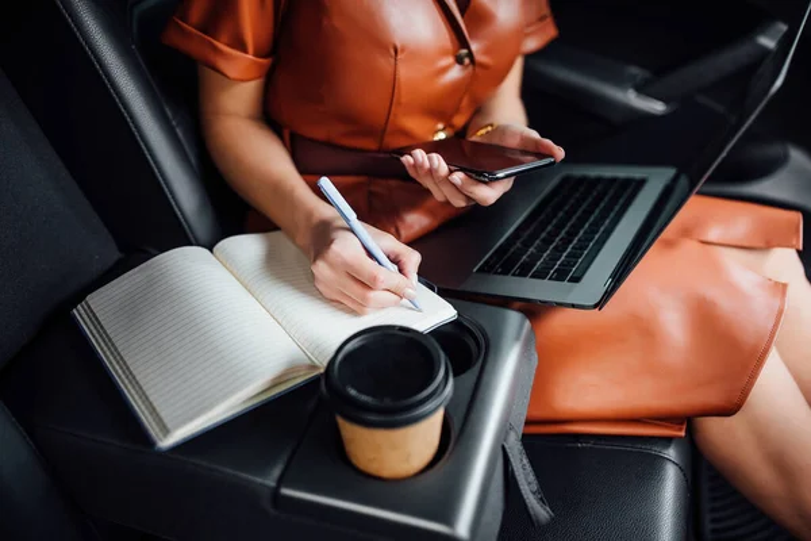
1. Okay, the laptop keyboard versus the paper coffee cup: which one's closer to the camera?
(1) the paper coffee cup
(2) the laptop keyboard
(1) the paper coffee cup
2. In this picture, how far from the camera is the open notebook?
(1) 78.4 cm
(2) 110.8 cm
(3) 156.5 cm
(1) 78.4 cm
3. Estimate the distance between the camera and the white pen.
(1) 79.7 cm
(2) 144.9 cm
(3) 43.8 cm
(1) 79.7 cm
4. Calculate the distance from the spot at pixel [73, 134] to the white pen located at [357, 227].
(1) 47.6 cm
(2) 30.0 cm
(2) 30.0 cm
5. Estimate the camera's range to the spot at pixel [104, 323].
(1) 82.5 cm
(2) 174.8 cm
(1) 82.5 cm
